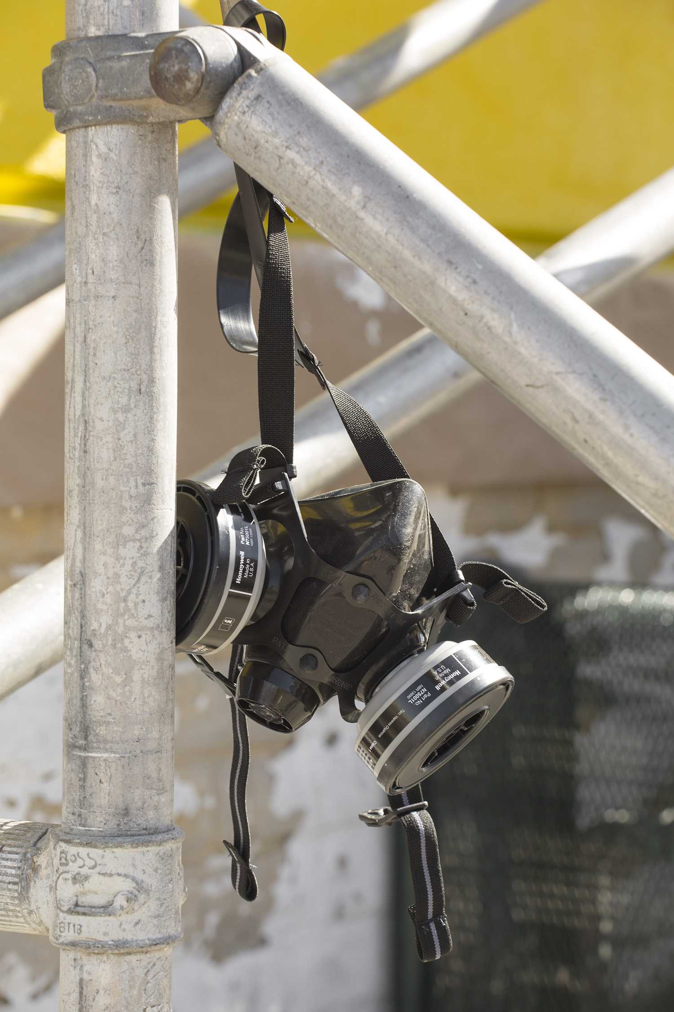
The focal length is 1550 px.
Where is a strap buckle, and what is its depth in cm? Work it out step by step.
Location: (390, 814)
Endpoints: (361, 821), (427, 806)
Apparent span = sqrt((427 - 361)**2 + (821 - 806)**2) = 68 px
Actual span ~ 3.3 cm
Depth = focal length * actual span / apparent span = 1550 * 3.3 / 68 = 75.2 cm
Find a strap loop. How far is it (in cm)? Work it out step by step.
Location: (505, 591)
Endpoints: (464, 563), (540, 614)
Apparent span = sqrt((540 - 464)**2 + (614 - 563)**2) = 92 px
Actual span ~ 4.4 cm
Depth = focal length * actual span / apparent span = 1550 * 4.4 / 92 = 74.1 cm
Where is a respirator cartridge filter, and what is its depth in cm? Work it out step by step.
Location: (428, 713)
Endpoints: (370, 767), (489, 658)
Apparent span = sqrt((489 - 370)**2 + (767 - 658)**2) = 161 px
Actual span ~ 7.4 cm
Depth = focal length * actual span / apparent span = 1550 * 7.4 / 161 = 71.2 cm
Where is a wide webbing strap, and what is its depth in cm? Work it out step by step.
Location: (276, 340)
Endpoints: (272, 196), (290, 463)
Apparent span = sqrt((290 - 272)**2 + (463 - 196)**2) = 268 px
Actual span ~ 11.8 cm
Depth = focal length * actual span / apparent span = 1550 * 11.8 / 268 = 68.2 cm
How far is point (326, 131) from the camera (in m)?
0.617
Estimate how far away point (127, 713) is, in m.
0.647
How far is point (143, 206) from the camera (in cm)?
64.5
